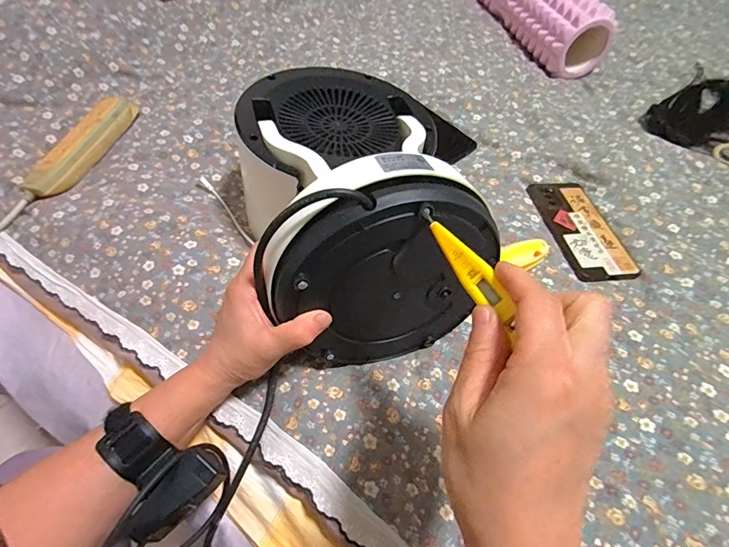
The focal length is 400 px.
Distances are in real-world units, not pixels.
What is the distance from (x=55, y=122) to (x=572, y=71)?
0.89m

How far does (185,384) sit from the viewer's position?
1.090ft

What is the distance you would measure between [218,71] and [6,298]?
0.46 meters

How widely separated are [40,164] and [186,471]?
1.461 ft

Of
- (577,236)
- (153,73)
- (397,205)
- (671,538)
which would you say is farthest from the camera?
(153,73)

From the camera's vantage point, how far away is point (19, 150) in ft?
1.75

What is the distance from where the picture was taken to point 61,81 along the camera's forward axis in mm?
583

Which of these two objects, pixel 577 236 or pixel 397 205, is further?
pixel 577 236

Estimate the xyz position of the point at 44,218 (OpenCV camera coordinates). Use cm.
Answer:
(-38.1, -6.6, 48.1)

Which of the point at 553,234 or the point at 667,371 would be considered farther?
the point at 553,234

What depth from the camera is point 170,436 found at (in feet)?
1.07

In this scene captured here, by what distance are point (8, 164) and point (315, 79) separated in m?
0.41

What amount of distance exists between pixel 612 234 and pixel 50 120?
76.7 cm

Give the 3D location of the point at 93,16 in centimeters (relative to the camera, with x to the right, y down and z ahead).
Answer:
(-41.4, -39.3, 61.8)

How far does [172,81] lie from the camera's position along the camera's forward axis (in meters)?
0.64

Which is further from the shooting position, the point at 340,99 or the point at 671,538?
the point at 340,99

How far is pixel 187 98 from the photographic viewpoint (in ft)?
2.06

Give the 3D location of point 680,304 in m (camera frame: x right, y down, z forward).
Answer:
(0.339, 0.033, 0.434)

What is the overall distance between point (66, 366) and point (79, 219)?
0.17 meters

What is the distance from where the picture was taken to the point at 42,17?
1.925 ft

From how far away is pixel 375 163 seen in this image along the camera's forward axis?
29.4cm

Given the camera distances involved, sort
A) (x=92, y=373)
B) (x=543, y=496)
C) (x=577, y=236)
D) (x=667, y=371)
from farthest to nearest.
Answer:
(x=577, y=236), (x=92, y=373), (x=667, y=371), (x=543, y=496)

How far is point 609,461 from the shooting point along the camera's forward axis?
341mm
